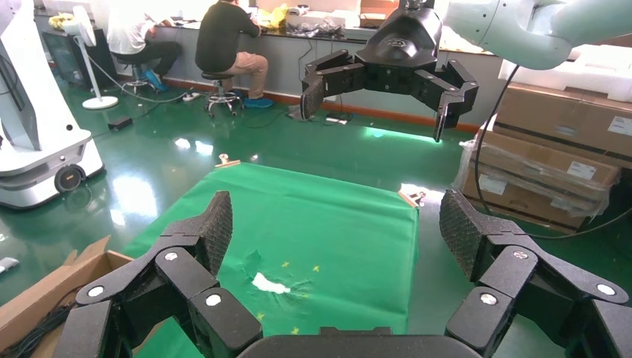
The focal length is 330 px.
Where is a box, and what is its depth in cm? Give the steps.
Pixel: (572, 121)
Edges: (562, 150), (578, 90)
Span in pixels = sqrt((578 - 562)^2 + (150 - 90)^2) = 62 px
Actual span ≈ 30.9 cm
Distance from the camera = focal length * actual span / span in pixels = 330 * 30.9 / 62 = 164.5 cm
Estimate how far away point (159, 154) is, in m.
2.778
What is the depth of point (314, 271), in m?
0.641
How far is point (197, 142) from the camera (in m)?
2.985
